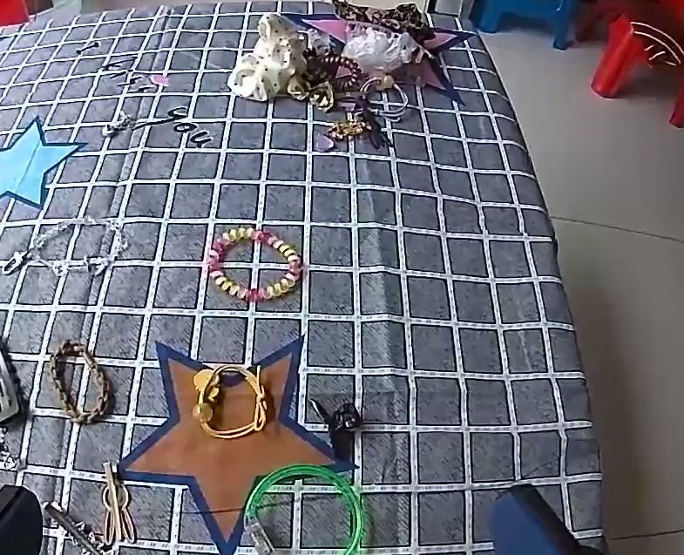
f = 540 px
Q: Estimate depth: the point at (146, 314). Tell me briefly.
A: Roughly 15.2 inches.
Q: Estimate depth: the point at (264, 80). Tell me briefly.
A: Roughly 20.0 inches.
Q: Estimate depth: the point at (57, 108). Tell me briefly.
A: Roughly 19.8 inches.
Q: Estimate depth: the point at (608, 268). Tell me briefly.
A: Roughly 47.1 inches.
